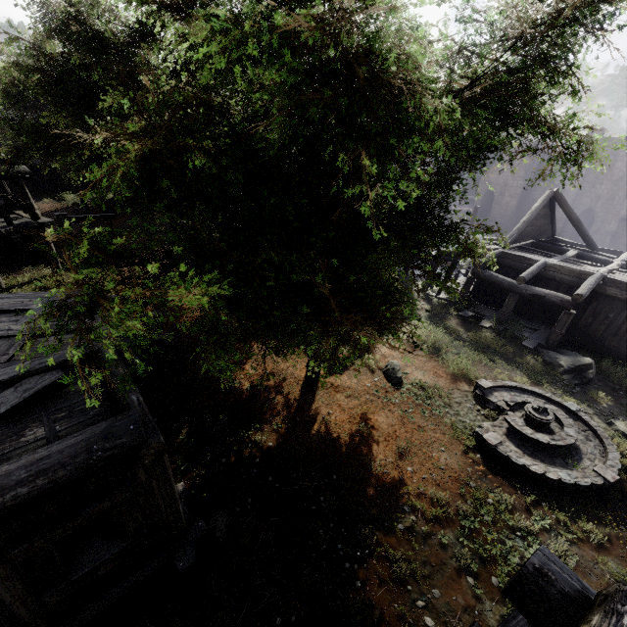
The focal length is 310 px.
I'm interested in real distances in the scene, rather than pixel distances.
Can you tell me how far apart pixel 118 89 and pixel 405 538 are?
15.6 m

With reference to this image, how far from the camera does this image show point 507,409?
10539mm

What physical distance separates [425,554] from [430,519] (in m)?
0.81

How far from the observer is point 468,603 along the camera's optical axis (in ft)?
19.6

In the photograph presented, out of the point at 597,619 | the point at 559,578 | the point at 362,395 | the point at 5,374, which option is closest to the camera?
the point at 597,619

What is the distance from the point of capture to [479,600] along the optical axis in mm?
6055

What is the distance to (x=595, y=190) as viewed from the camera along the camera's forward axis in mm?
35781

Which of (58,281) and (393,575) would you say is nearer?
(58,281)

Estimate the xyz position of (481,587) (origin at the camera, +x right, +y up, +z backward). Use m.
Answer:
(3.31, -5.40, -6.18)

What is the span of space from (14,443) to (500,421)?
460 inches

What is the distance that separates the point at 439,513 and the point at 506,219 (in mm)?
47037

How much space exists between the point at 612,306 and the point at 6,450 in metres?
20.5

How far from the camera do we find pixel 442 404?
1076 cm

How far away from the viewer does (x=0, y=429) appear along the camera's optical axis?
4.50 meters

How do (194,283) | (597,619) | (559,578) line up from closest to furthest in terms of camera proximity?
(597,619), (559,578), (194,283)

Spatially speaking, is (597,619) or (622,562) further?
(622,562)

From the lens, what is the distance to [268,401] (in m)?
10.1

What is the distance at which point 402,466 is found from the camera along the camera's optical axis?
8367 millimetres

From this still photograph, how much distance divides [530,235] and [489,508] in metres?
18.2

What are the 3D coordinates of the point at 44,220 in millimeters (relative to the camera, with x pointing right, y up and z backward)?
(-12928, 4450, -15070)

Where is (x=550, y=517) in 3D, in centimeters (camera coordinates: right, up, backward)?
(577, -498, -765)

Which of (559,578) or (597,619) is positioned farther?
(559,578)

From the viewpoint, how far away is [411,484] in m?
8.05
